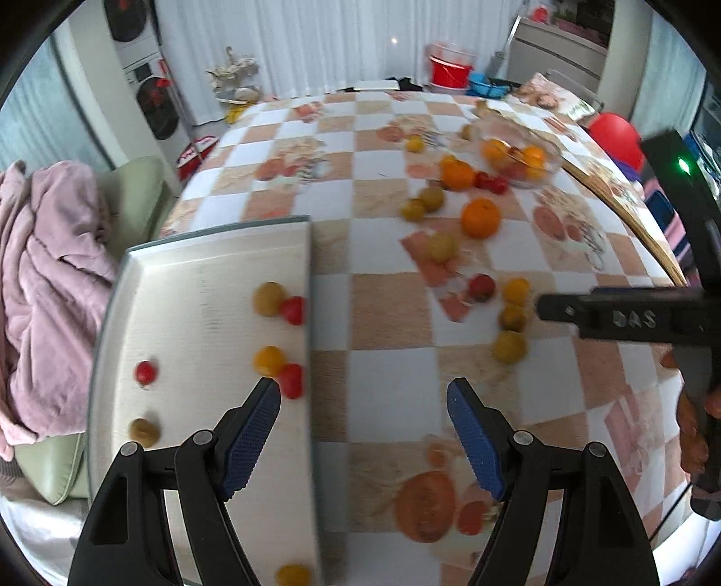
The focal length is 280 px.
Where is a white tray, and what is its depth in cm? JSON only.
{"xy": [181, 308], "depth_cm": 21.7}
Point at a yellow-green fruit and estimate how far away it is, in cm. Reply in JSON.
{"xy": [441, 244], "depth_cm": 21.9}
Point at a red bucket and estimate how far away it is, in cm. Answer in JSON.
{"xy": [451, 76], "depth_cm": 143.5}
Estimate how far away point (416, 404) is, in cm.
18.1
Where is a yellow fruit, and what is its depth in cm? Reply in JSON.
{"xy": [509, 349], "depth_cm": 17.5}
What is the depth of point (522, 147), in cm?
30.2
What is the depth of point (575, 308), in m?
0.12
